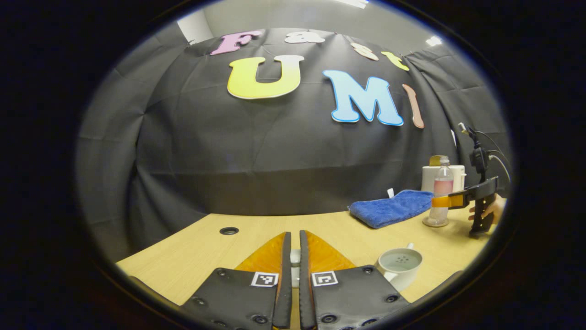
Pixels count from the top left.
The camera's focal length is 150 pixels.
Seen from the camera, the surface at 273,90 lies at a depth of 0.510 meters.
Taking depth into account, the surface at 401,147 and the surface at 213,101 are 0.887 meters apart.
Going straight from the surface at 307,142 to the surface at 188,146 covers 0.481 meters.
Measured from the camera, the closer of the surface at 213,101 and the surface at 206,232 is the surface at 206,232.
